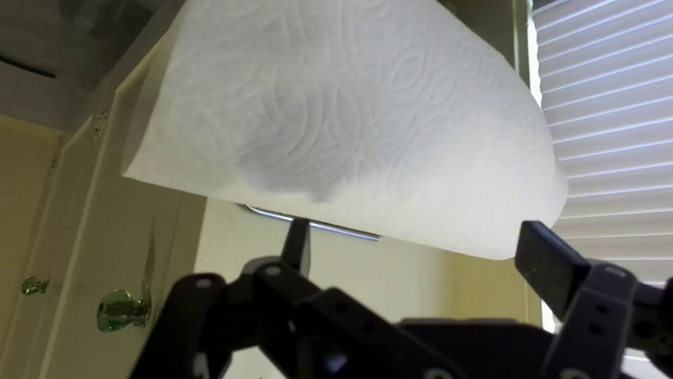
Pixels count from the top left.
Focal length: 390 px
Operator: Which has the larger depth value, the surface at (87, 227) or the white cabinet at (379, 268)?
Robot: the surface at (87, 227)
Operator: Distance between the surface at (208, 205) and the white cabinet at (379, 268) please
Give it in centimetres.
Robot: Somewhere around 17.6 cm.
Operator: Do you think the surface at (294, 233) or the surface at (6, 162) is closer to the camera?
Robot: Looks like the surface at (294, 233).
